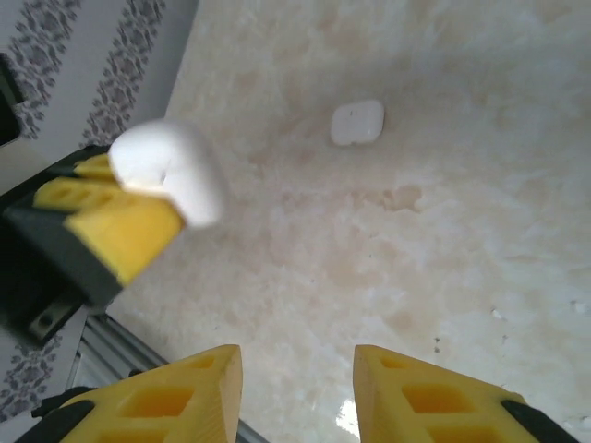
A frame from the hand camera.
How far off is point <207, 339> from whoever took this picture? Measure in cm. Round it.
~48 cm.
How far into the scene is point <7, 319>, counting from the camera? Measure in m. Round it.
~0.16 m.
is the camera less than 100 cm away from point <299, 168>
Yes.
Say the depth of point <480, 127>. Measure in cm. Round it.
~32 cm.
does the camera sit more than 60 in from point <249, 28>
No.
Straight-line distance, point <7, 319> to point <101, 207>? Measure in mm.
~78 mm.
